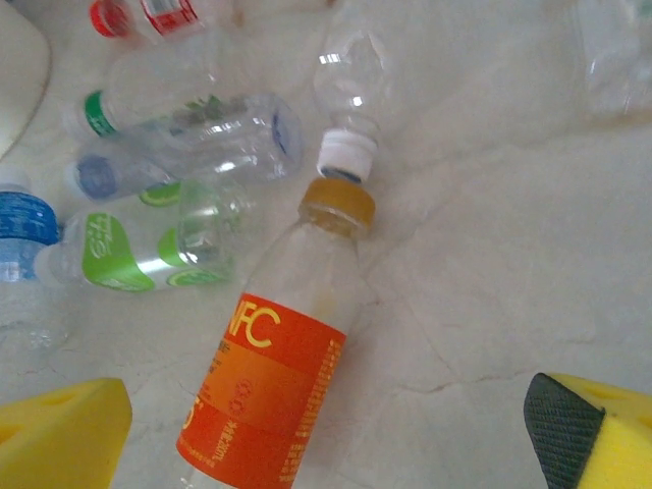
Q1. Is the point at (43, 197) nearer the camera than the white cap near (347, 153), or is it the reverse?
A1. The white cap near (347, 153) sits closer.

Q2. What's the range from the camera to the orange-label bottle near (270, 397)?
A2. Close to 17.1cm.

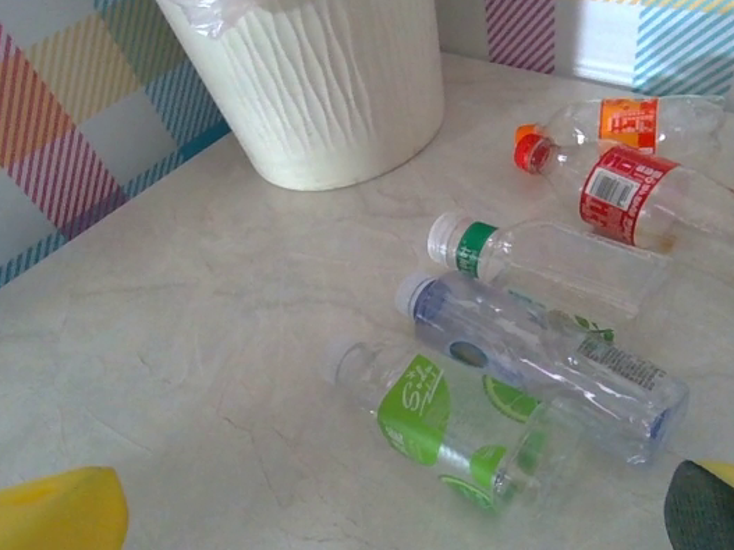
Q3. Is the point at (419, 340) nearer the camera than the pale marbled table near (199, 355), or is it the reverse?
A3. The point at (419, 340) sits closer.

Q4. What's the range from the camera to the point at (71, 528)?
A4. Close to 8.1cm.

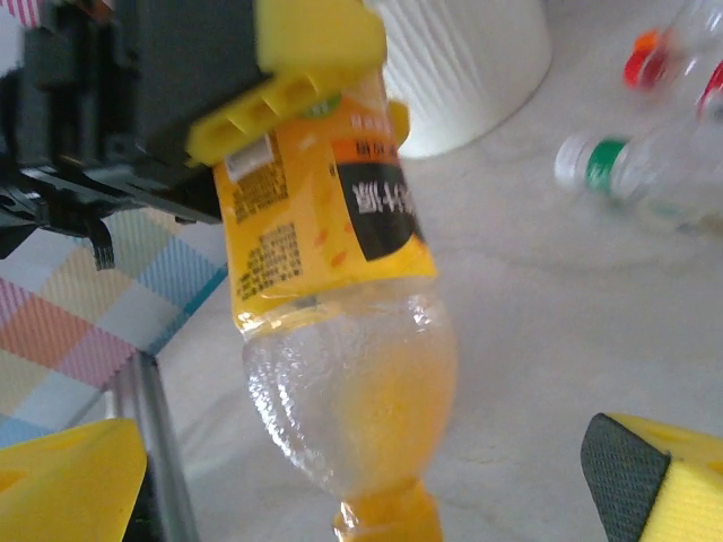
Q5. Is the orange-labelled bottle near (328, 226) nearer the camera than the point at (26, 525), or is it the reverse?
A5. The point at (26, 525) sits closer.

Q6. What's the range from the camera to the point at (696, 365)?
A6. Close to 24.0cm.

